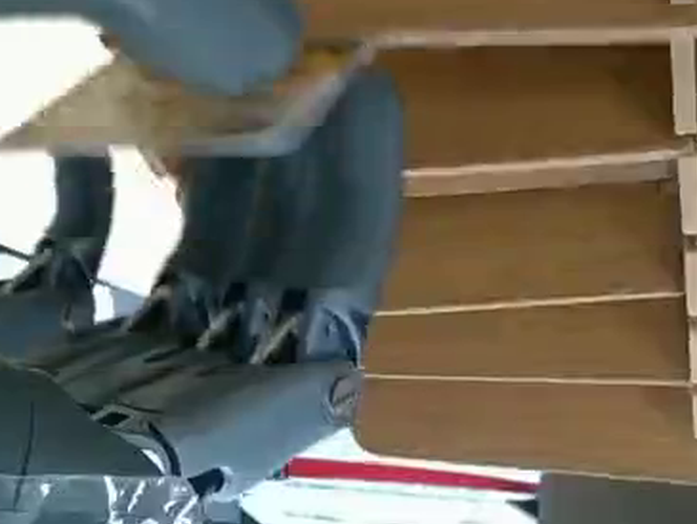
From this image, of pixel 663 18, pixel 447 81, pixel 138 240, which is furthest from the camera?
pixel 138 240

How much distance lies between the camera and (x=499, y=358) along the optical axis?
21.4cm

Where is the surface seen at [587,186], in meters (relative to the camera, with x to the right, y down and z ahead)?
(0.053, -0.017, 0.187)

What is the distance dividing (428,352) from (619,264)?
0.200 ft

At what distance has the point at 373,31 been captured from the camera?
139 mm

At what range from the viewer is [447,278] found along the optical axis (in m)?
0.196

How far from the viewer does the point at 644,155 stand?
14.4 cm

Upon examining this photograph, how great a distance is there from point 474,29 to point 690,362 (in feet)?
0.321

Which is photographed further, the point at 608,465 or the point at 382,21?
the point at 608,465

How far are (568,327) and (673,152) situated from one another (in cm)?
7.5

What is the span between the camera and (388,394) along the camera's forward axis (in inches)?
9.79

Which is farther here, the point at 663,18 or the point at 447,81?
the point at 447,81

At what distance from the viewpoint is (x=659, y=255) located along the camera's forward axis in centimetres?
17.6

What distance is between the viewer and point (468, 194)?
199 millimetres

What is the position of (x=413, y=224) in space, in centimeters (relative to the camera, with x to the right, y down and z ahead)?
(1.5, -0.9, 20.4)

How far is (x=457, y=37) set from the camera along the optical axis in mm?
134

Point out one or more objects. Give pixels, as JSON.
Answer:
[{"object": "thin tan card", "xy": [195, 111]}]
